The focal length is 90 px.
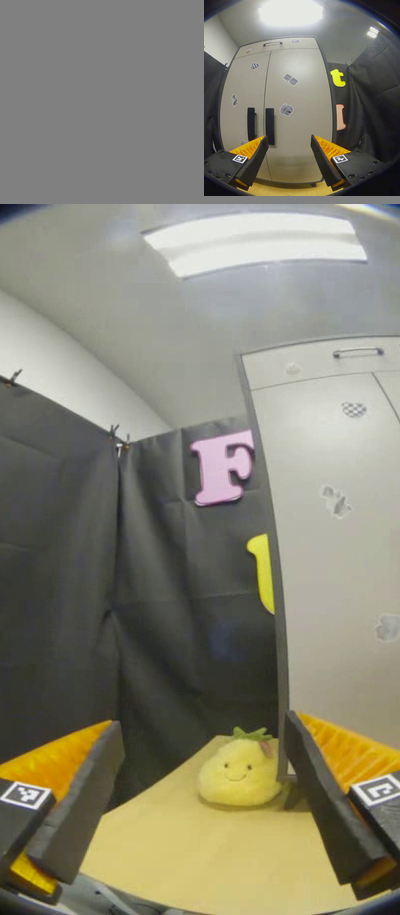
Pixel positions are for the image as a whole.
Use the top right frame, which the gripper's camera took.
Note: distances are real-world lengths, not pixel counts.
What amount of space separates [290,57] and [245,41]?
6.764 ft

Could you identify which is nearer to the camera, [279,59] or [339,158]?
[339,158]

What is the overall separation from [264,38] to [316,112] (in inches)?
78.45

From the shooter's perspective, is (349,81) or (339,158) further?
(349,81)

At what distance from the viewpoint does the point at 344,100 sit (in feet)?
3.191

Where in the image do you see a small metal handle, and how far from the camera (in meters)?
(272, 43), 0.415 meters

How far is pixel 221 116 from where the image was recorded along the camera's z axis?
273mm

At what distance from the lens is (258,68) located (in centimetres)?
34.7

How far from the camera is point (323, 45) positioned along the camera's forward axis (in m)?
1.311

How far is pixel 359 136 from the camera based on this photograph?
0.774 m

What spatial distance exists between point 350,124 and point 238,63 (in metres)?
1.187

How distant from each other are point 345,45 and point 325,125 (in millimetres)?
1629

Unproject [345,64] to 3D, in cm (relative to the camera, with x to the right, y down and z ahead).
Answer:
(70.2, -59.3, 116.1)

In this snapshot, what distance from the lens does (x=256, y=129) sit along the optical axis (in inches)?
10.86

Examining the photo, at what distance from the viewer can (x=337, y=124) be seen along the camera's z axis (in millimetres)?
885

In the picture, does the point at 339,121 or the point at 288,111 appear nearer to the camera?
the point at 288,111

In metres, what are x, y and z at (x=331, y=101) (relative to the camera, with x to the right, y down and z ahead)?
(0.108, 0.015, 0.309)

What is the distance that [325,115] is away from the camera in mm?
295
